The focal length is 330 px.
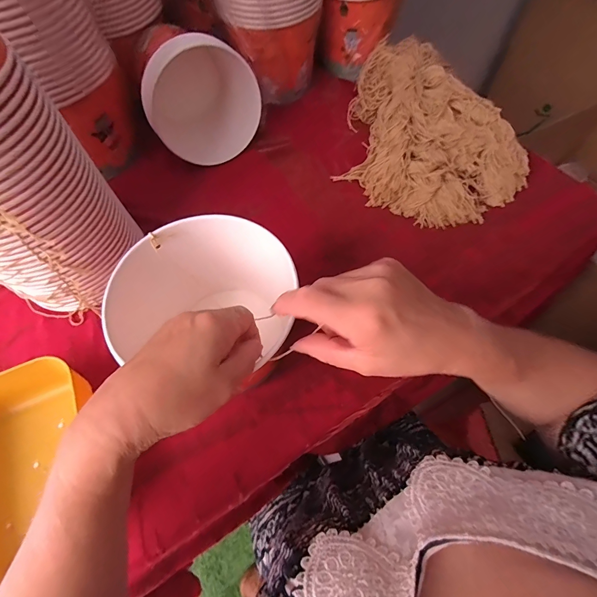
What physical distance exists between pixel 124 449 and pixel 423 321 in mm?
194

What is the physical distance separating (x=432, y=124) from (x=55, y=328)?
1.963 feet

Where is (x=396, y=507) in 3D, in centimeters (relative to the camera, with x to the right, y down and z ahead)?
(7.7, 16.4, 26.0)

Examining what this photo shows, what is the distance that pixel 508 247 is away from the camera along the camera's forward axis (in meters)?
0.479

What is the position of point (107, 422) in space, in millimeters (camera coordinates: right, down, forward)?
(-102, 66, 178)

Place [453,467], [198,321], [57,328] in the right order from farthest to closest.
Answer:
[57,328]
[453,467]
[198,321]

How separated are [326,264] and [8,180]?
14.32 inches

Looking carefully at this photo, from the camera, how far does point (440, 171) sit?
47.9cm

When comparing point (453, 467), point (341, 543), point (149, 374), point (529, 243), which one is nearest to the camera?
point (149, 374)

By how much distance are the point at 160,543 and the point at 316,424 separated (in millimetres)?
187

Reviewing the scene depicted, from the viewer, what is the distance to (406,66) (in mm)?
530

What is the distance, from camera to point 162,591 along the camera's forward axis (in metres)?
0.572

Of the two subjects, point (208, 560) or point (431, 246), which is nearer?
point (431, 246)

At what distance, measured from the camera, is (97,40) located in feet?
1.428

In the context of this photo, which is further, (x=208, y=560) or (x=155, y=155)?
(x=208, y=560)

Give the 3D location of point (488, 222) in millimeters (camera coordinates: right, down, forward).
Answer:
(279, -112, 487)

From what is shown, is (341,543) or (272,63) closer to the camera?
(341,543)

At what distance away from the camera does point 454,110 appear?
500 mm

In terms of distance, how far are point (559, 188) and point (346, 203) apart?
0.312m

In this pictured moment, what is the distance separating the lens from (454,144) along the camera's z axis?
0.490 meters

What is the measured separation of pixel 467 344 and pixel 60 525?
0.265 metres

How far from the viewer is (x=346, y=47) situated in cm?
60.6

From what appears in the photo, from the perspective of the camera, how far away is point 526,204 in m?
0.488
